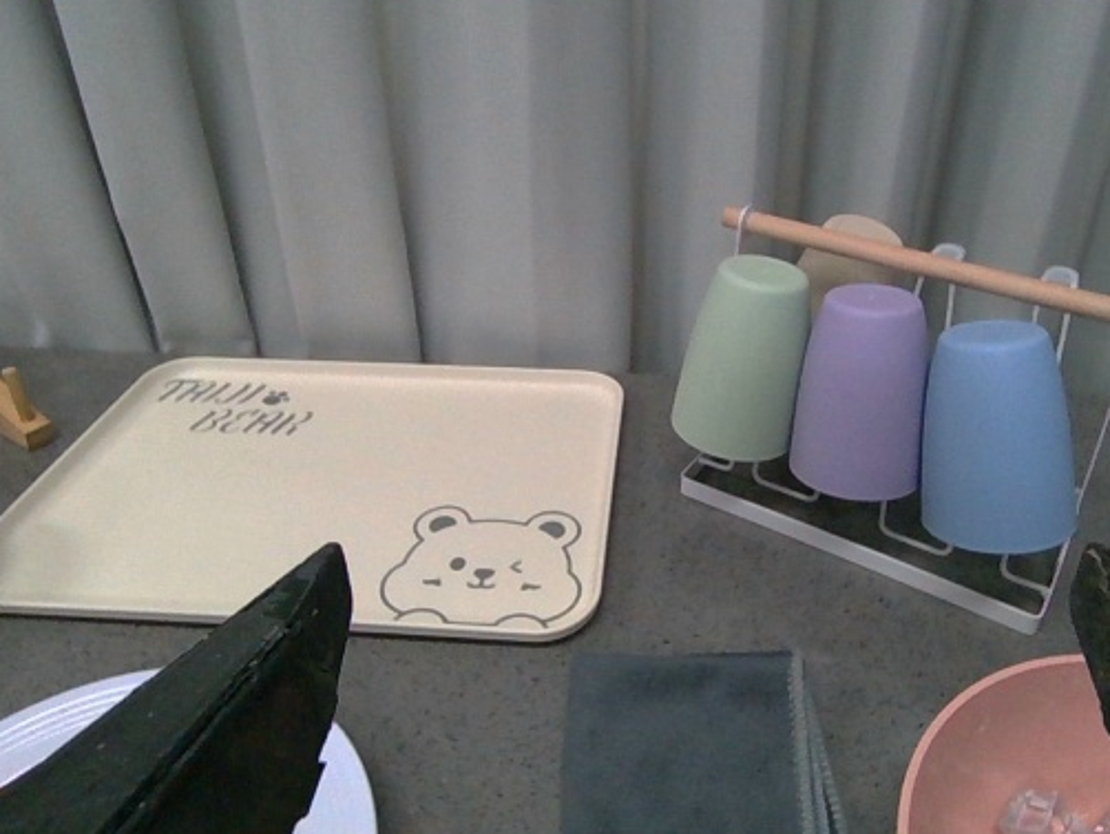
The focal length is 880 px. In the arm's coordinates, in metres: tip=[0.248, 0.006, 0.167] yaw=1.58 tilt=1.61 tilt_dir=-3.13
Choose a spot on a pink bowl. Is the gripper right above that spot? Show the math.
Pink bowl: at (1000, 724)
Spot straight below the gripper: below the picture
Offset right in the picture ≈ 0.138 m
Offset up in the picture ≈ 0.163 m
Picture right, in the arm's axes = (cos(yaw), sin(yaw)) = (cos(1.58), sin(1.58)) = (-0.009, 1.000)
Picture up, in the arm's axes = (-sin(yaw), cos(yaw)) = (-1.000, -0.009)
Move = offset right * picture right + offset up * picture up = 0.138 * (-0.009, 1.000) + 0.163 * (-1.000, -0.009) = (-0.164, 0.137) m
New position = tip + move = (0.248, 0.006) + (-0.164, 0.137) = (0.084, 0.143) m
Length of the move = sqrt((-0.164)^2 + 0.137^2) = 0.214 m
Lined up (within 0.02 m)? 0.214 >= 0.02, so no
